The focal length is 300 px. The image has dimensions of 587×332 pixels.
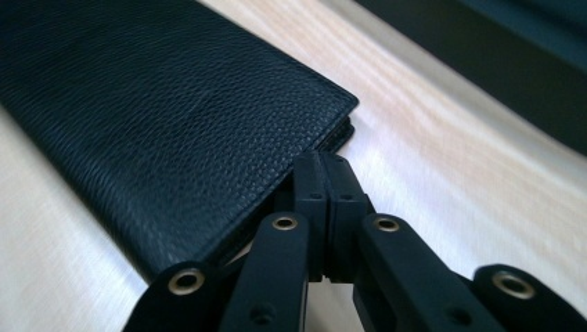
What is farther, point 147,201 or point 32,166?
point 32,166

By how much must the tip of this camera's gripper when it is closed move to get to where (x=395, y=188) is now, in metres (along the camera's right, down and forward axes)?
(0.030, 0.002, 0.002)

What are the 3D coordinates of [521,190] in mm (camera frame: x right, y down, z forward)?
(86, 9, 113)

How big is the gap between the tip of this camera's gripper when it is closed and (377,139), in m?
0.034

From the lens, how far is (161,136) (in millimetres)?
104

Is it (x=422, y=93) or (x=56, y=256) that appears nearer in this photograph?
(x=56, y=256)

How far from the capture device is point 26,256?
10.5cm

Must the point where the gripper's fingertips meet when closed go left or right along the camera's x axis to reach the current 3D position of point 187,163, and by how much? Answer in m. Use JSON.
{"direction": "left", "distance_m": 0.043}

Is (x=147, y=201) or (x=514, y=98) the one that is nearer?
(x=147, y=201)

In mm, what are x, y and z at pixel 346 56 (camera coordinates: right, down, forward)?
(26, -54, 147)

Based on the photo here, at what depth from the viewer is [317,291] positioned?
0.094 m

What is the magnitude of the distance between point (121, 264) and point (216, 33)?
101 millimetres

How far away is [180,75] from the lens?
119mm

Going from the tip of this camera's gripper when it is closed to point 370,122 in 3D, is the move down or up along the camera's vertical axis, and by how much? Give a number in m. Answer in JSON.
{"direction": "up", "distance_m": 0.025}

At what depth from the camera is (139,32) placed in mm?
136

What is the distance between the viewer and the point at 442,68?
141mm

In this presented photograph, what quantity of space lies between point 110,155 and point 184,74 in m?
0.042

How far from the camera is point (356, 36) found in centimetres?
15.3

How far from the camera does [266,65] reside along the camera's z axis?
0.121m

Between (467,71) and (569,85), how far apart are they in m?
0.036

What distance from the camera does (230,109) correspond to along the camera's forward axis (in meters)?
0.108

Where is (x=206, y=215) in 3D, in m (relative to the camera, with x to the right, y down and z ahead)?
(-0.026, 0.015, 0.091)

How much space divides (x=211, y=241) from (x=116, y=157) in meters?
0.045

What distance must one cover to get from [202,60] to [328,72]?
57 millimetres

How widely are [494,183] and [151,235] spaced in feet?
0.402
